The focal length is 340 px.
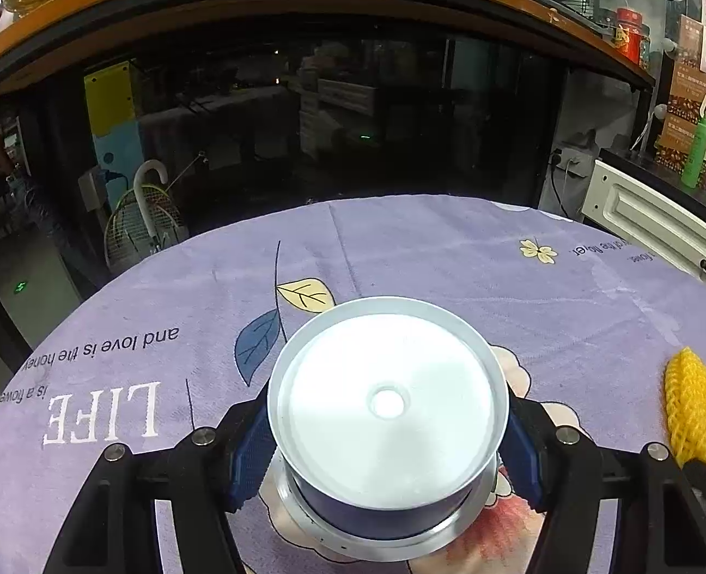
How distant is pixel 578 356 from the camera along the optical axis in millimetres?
178

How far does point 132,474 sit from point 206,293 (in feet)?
0.613

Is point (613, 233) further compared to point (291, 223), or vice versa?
point (613, 233)

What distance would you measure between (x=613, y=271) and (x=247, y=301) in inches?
12.56

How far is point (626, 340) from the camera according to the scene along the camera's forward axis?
0.182 meters

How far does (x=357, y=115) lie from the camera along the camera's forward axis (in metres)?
1.385

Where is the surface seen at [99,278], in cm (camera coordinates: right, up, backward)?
(-55.8, 1.7, -57.6)

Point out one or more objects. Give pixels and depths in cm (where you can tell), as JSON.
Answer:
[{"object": "upturned blue cup", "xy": [385, 425], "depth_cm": 7.5}, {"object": "purple flowered tablecloth", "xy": [439, 255], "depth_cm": 26.8}, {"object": "dark glass counter", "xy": [303, 124]}]

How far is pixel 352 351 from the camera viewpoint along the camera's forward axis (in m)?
0.090

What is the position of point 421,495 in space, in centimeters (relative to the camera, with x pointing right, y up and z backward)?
(1.4, -4.7, -6.3)

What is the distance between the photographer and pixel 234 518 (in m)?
0.117

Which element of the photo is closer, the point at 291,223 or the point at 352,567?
the point at 352,567

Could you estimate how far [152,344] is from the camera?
0.196 metres

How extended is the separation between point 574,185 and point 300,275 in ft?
3.861

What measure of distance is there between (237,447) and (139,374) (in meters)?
0.148

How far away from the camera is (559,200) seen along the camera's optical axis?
1069 millimetres

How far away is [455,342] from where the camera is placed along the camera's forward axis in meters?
0.090

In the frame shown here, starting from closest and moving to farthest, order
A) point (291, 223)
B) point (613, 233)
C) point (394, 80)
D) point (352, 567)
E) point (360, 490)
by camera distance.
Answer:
1. point (360, 490)
2. point (352, 567)
3. point (291, 223)
4. point (613, 233)
5. point (394, 80)
